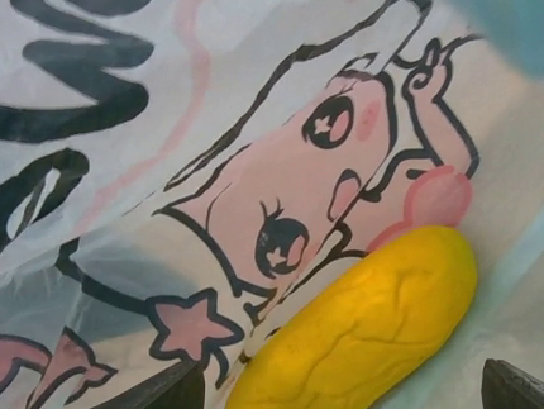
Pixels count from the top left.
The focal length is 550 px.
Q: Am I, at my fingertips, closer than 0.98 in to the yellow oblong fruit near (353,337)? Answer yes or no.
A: No
